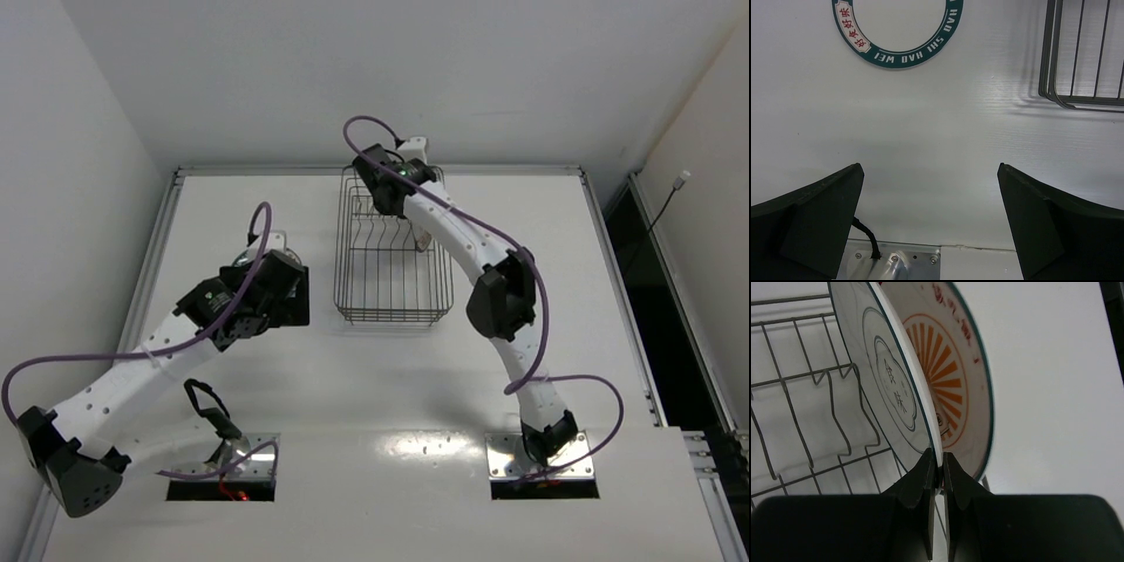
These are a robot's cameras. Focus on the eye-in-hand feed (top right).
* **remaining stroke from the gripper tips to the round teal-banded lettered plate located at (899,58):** 21.7 cm
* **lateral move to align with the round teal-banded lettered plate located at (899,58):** 4.8 cm left
